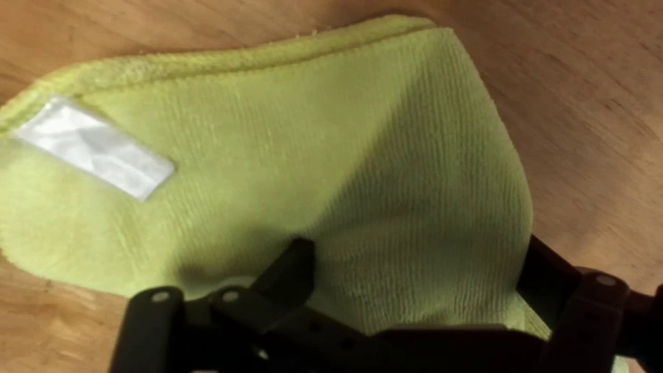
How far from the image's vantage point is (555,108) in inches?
5.65

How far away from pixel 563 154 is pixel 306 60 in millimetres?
107

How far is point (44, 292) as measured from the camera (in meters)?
0.152

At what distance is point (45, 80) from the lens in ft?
0.391

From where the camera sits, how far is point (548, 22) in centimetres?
13.2

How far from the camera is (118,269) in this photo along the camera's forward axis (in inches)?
5.58

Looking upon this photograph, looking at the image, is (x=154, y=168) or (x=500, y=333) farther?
(x=154, y=168)

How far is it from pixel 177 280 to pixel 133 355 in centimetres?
6.3

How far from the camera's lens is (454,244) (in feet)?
0.466

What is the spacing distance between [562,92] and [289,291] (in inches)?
4.80

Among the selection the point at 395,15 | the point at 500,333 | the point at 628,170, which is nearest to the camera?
the point at 500,333

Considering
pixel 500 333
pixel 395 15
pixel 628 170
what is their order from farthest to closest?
pixel 628 170 > pixel 395 15 > pixel 500 333

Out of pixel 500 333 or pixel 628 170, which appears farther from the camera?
pixel 628 170

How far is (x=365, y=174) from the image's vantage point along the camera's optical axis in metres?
0.135

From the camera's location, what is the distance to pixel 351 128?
13.1cm

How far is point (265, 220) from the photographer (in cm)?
14.1

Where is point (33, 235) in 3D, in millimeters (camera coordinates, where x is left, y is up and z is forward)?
(106, -17, 135)

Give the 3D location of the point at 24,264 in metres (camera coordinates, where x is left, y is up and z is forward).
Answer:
(0.113, -0.028, 0.139)

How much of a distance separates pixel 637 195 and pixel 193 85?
182mm

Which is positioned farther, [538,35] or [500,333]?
[538,35]

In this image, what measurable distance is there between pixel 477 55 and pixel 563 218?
81 millimetres

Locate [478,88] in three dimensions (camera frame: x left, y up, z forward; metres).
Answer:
(-0.049, 0.034, 0.128)

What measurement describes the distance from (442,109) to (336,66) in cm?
3.8
